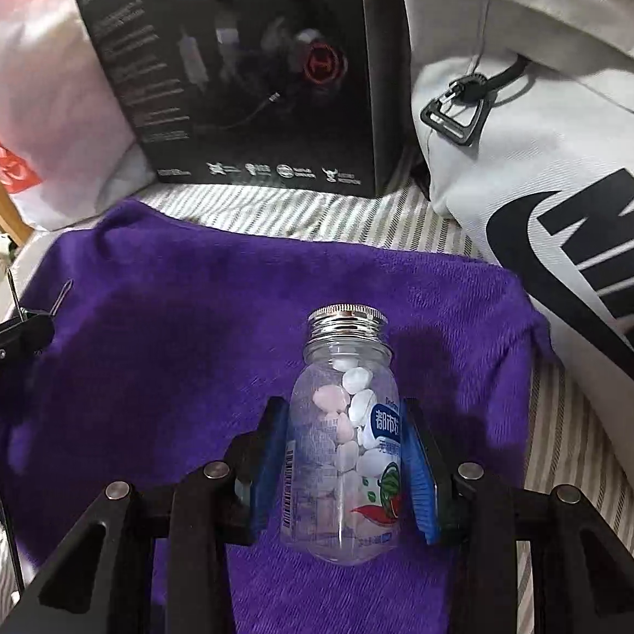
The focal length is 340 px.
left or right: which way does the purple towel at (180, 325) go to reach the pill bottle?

right

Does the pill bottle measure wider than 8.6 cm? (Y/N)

N

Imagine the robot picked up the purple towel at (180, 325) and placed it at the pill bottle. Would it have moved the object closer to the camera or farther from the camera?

closer

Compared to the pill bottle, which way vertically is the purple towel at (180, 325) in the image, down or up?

up

